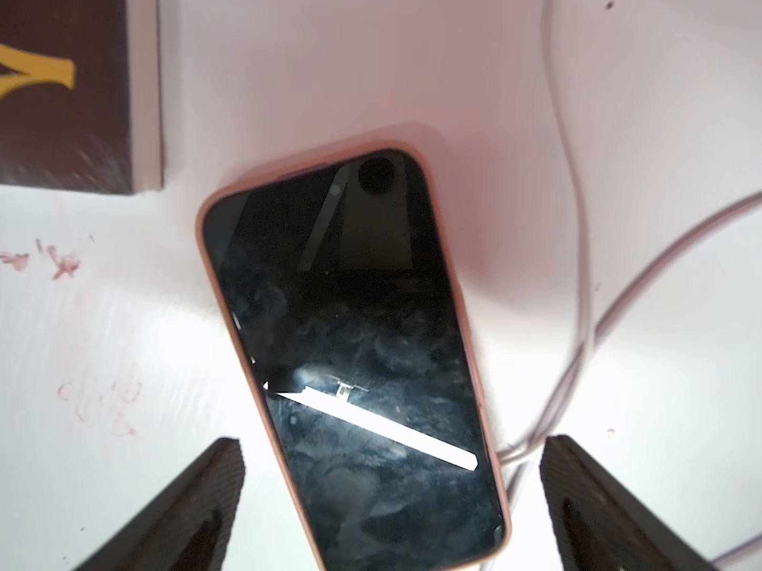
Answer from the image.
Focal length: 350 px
Quick one: lateral offset from the jaws to the dark-covered book located at (25, 100)? Answer in cm. Use signs: + is right. -9.9
Is the phone located at (324, 247) to the gripper's left or to its right? left
Going 6 centimeters along the direction the fingers point: short of the phone located at (324, 247) still? Yes or no? No
How much further along its pointing direction must the tool tip go to reach the level of the dark-covered book located at (25, 100)? Answer in cm. 4.0
